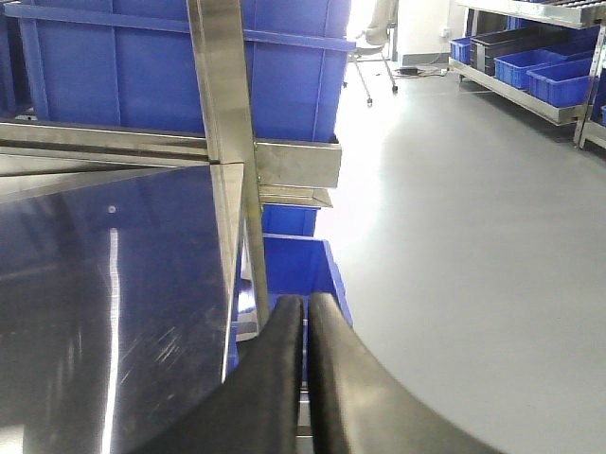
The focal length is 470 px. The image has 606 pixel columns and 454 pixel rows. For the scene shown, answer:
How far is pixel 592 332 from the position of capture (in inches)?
56.27

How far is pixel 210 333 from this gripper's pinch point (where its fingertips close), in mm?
242

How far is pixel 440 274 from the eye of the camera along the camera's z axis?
5.633ft

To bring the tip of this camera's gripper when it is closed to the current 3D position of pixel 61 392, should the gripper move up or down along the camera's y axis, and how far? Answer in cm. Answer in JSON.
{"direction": "down", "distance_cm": 8.4}

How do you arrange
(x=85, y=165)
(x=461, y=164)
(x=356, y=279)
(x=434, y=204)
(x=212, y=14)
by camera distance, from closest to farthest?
1. (x=212, y=14)
2. (x=85, y=165)
3. (x=356, y=279)
4. (x=434, y=204)
5. (x=461, y=164)

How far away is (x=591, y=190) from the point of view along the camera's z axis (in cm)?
230.1

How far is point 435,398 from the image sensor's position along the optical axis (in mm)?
1224

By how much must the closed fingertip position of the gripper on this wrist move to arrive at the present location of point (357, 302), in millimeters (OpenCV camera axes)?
(184, 277, 1473)

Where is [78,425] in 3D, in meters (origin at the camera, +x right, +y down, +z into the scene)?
(-0.131, 0.124, 0.275)

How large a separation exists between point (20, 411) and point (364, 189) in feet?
7.17

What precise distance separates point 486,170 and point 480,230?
69.8 cm

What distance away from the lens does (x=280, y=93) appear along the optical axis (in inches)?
28.49

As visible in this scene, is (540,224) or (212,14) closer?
(212,14)

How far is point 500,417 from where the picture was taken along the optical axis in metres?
1.17

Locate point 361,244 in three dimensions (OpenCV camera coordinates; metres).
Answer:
(0.238, 0.134, 1.924)

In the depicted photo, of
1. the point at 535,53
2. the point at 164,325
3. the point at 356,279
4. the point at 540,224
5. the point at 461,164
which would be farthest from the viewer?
the point at 535,53

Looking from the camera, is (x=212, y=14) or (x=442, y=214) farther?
(x=442, y=214)

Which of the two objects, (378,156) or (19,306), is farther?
(378,156)

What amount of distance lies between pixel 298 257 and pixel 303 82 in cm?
68.6

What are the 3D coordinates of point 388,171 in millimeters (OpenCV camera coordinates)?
(475, -224, 2608)

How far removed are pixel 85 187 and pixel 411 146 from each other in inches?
102.30

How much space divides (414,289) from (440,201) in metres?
0.74

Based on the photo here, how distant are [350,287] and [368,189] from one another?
2.755 ft

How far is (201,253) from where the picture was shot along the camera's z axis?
0.45 meters

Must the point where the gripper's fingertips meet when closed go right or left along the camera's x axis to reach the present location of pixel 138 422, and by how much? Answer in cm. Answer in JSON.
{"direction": "left", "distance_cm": 9.6}

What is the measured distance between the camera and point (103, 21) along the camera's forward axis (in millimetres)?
639

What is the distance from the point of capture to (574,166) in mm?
2565
